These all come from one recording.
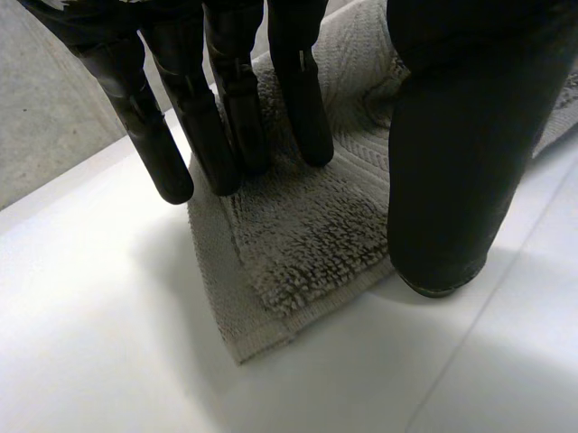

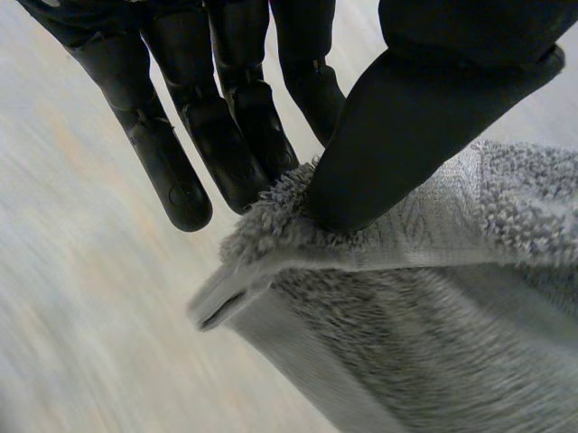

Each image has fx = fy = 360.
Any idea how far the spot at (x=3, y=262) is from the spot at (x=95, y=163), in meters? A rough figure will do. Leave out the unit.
0.18

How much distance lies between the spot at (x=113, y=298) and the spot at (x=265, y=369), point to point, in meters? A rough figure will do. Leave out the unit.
0.24

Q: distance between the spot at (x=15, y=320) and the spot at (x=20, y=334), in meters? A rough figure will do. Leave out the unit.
0.02

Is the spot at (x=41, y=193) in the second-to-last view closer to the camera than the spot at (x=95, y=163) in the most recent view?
yep

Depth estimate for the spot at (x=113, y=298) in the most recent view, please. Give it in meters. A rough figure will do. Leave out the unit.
0.49

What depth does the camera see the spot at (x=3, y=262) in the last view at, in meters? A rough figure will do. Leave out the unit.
0.47

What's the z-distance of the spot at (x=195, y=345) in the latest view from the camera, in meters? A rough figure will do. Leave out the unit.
0.50

